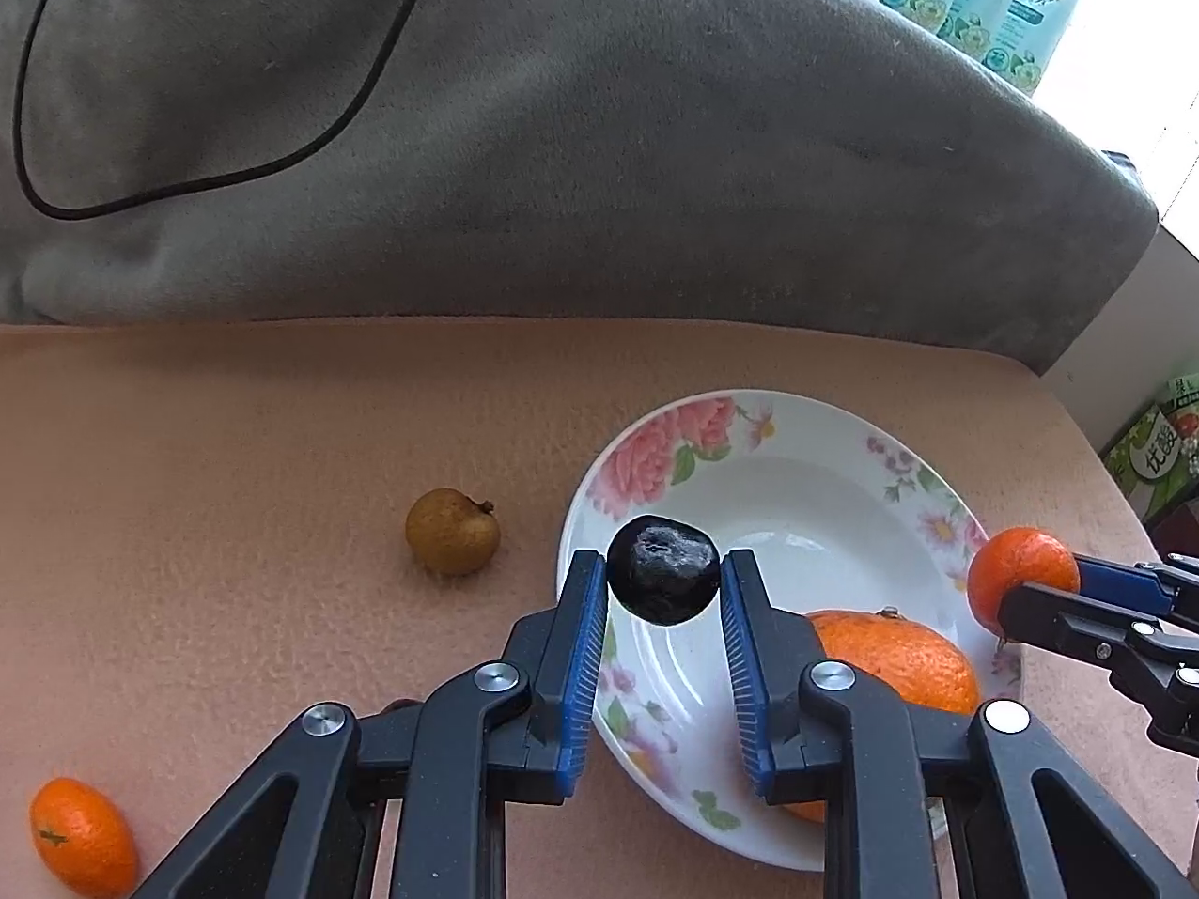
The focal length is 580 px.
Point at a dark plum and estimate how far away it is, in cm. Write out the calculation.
Pixel: (663, 570)
Opposite edges: (639, 618), (686, 524)
Apparent size = √((686 − 639)² + (618 − 524)²) = 105 px
True size ≈ 2.2 cm
Distance from the camera = focal length × true size ÷ apparent size = 580 × 2.2 ÷ 105 = 12.2 cm
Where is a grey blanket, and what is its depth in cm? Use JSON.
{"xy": [535, 105], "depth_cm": 16.7}
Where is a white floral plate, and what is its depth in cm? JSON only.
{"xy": [864, 453], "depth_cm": 23.7}
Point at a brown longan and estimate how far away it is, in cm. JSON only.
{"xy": [452, 533], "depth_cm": 16.2}
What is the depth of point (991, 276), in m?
0.315
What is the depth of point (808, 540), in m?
0.222
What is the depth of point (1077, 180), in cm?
26.5
